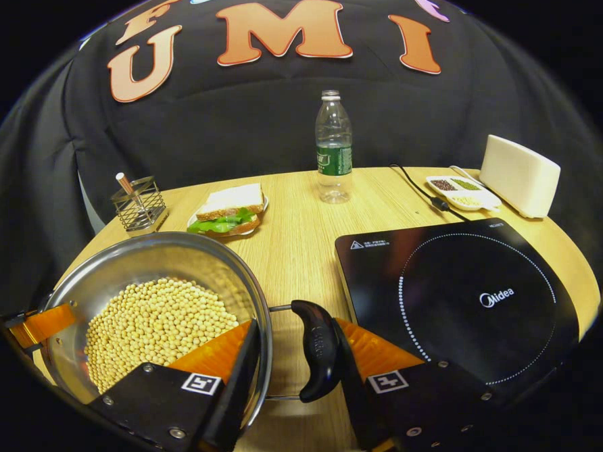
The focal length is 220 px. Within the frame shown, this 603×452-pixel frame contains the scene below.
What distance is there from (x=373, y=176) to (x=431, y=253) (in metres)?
0.357

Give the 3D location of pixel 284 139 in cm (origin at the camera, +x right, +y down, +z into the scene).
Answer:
(-4.3, -26.9, 54.8)

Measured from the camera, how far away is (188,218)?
392 mm

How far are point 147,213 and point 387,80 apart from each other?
708 mm

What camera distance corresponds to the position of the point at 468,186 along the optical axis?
389mm

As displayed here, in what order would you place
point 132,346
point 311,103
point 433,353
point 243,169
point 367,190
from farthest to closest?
point 243,169 > point 311,103 > point 367,190 > point 132,346 > point 433,353

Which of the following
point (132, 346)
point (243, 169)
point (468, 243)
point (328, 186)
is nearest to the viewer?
point (132, 346)

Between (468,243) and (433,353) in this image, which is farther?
(468,243)

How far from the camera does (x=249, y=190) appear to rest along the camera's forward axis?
1.259 ft

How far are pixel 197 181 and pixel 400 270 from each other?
620mm

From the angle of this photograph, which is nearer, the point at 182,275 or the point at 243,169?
the point at 182,275

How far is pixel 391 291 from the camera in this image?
162 mm

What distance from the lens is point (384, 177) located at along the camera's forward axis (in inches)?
19.65

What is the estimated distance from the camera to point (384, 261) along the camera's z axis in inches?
7.60

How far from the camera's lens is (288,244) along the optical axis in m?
0.303

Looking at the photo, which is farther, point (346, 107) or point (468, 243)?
point (346, 107)

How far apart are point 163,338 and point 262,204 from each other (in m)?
0.254

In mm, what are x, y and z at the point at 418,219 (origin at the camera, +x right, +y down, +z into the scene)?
(197, -13, 324)

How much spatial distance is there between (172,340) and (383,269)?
21.6 centimetres

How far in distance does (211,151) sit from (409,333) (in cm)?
63.3

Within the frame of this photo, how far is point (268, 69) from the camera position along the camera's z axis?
1.354ft

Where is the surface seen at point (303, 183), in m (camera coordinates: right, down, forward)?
(0.005, -0.112, 0.495)

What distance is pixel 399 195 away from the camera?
406mm
